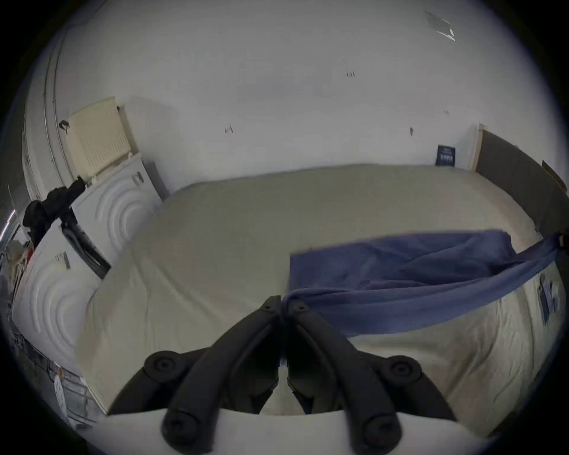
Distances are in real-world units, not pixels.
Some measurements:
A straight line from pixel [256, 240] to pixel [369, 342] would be 34.4 cm long.
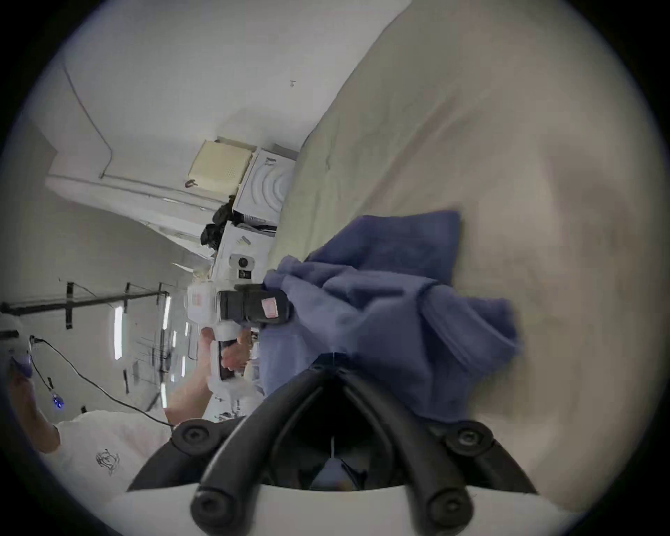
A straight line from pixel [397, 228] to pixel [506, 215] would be 8.1 cm long.
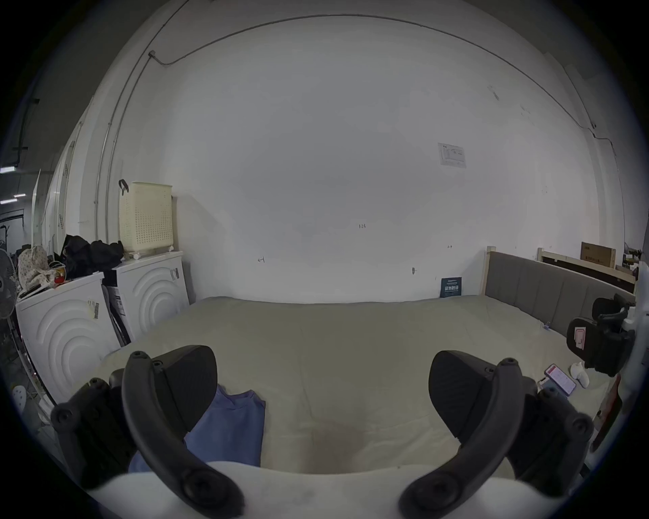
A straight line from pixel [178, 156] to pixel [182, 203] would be 42.0 cm long.
